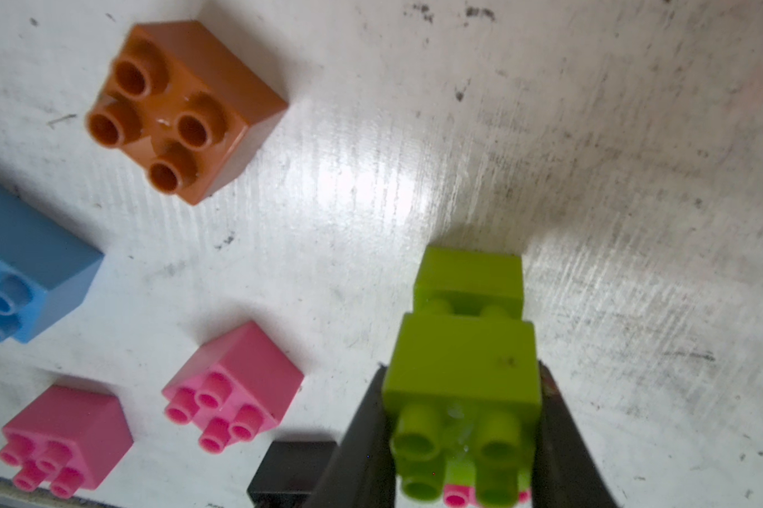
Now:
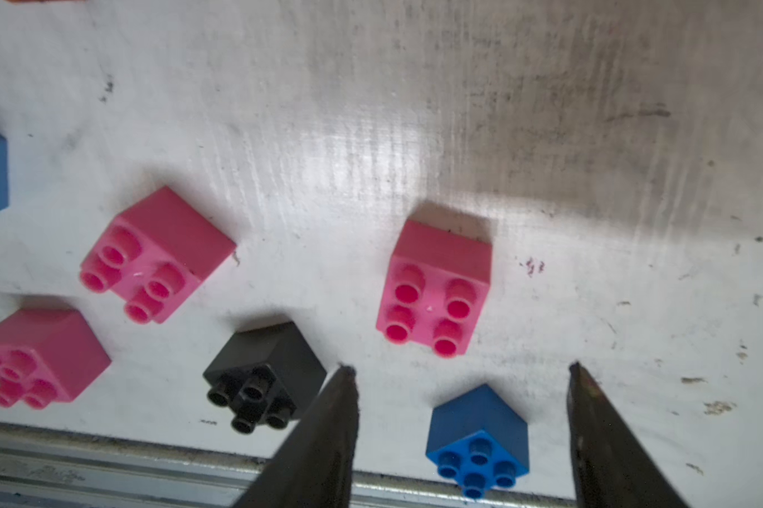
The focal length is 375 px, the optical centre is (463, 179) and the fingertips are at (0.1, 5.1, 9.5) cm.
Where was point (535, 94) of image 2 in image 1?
[612, 325]
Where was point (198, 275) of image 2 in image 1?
[275, 416]
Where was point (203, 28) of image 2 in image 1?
[337, 221]
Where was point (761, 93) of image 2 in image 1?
out of view
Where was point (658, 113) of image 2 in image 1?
[705, 357]
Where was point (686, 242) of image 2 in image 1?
[703, 445]
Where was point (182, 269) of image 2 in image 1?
[264, 412]
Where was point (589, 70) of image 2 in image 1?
[660, 319]
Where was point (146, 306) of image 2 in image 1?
[219, 439]
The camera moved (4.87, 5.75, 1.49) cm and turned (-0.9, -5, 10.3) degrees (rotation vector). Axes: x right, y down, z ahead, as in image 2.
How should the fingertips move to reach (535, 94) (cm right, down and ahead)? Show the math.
In image 1: (612, 325)
Lens distortion: small, but non-square pixels can throw off triangulation
Estimated depth ~ 11.0 cm
Right of the camera ~ 2.1 cm
Down from the camera ~ -2.3 cm
From the fingertips = (right, down, depth) - fingertips = (2.1, -2.3, 11.0) - (0.1, 5.1, 9.5) = (2.0, -7.4, 1.5) cm
Between the fingers? no
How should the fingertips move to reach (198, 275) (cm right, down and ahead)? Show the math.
In image 1: (275, 416)
Lens distortion: small
Corrected for the turn = (275, 416) rotated by (0.9, 5, -10.3) degrees = (358, 426)
Shift in x = 358 - 198 = 160 px
Pixels from centre = 358 - 463 = -105 px
Depth = (focal length * move right - pixels from centre * move ahead) / shift = (375 * 4.87 - (-105) * 1.49) / 160 = (1826.25 - (-156.45)) / 160 = 1982.7 / 160 = 12.4 cm
Right of the camera ~ -8.8 cm
Down from the camera ~ 3.0 cm
From the fingertips = (right, down, depth) - fingertips = (-8.8, 3.0, 12.4) - (0.1, 5.1, 9.5) = (-8.9, -2.1, 2.9) cm
Between the fingers? no
